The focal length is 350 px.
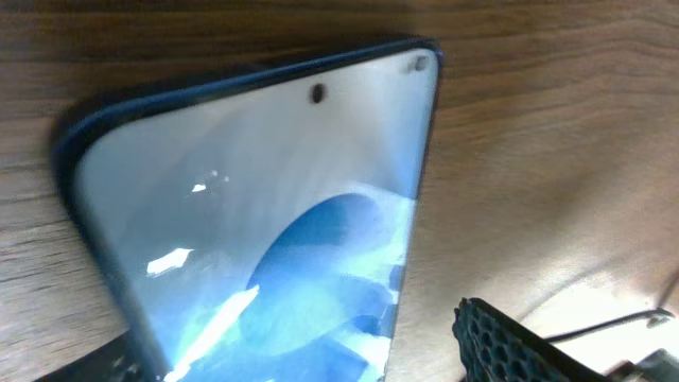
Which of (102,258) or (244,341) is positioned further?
(244,341)

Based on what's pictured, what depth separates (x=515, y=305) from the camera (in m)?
0.200

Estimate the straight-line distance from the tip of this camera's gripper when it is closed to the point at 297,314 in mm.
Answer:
12

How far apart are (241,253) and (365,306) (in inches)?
2.06

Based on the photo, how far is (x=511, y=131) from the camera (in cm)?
11.6

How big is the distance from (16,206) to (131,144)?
0.087ft

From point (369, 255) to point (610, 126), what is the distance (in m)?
0.119

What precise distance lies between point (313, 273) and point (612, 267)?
0.252 metres

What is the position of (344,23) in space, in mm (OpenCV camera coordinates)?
(1, -36, 73)

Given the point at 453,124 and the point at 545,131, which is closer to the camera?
the point at 453,124

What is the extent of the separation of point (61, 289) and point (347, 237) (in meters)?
0.068

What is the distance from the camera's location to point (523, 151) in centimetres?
12.4

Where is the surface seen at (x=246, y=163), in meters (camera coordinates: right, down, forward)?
(-0.020, -0.006, 0.073)

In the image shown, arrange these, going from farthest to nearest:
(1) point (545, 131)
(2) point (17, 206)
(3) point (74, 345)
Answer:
(1) point (545, 131) > (3) point (74, 345) > (2) point (17, 206)

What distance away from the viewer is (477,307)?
0.297 feet

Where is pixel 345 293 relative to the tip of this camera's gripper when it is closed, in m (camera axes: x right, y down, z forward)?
(0.003, -0.002, 0.012)

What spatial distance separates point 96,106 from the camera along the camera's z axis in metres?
0.060

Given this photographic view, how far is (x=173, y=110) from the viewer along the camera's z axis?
6.2 centimetres

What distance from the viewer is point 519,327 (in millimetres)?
75

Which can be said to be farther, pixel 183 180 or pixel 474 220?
pixel 474 220

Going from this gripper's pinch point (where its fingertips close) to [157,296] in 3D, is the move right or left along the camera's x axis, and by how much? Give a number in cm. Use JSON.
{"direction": "left", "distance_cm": 4.0}

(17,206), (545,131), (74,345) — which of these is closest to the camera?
(17,206)

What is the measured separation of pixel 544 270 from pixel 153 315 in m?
0.195

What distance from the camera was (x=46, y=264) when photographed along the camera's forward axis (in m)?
0.073

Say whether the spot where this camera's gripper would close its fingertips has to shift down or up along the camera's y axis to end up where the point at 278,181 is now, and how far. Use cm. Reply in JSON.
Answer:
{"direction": "up", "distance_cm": 3.6}

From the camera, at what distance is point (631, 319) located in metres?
0.374

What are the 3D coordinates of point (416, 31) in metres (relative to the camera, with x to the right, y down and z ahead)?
(0.018, -0.038, 0.081)
